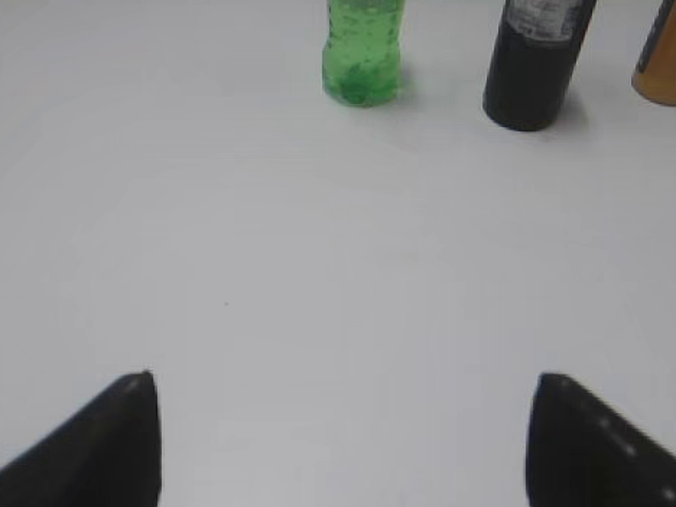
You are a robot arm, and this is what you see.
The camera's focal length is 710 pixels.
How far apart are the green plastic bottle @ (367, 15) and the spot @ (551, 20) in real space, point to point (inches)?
about 5 inches

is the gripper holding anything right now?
no, there's nothing between its fingers.

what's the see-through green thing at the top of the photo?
it looks like the lower part of a green bottle.

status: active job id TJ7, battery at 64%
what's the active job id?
TJ7

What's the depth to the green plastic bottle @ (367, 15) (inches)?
about 19 inches

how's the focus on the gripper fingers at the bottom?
soft and blurry

